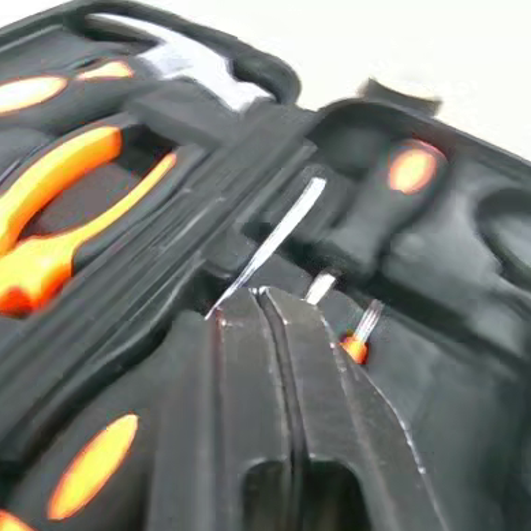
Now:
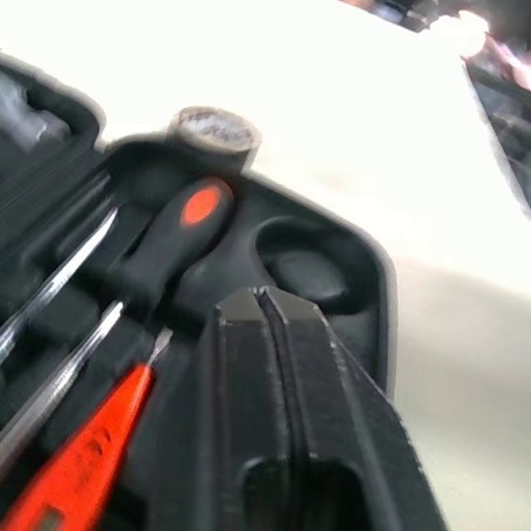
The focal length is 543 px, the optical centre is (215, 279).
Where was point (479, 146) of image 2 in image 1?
out of view
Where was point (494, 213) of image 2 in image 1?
out of view
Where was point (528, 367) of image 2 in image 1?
out of view
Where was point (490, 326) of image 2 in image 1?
out of view
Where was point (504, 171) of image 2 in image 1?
out of view
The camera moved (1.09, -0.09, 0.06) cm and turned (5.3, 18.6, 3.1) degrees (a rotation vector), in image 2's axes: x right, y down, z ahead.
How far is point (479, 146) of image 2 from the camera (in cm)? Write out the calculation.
In image 1: out of view, so can't triangulate
Estimated depth ≈ 46.4 cm
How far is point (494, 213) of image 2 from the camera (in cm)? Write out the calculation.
In image 1: out of view, so can't triangulate
Estimated depth ≈ 38.1 cm
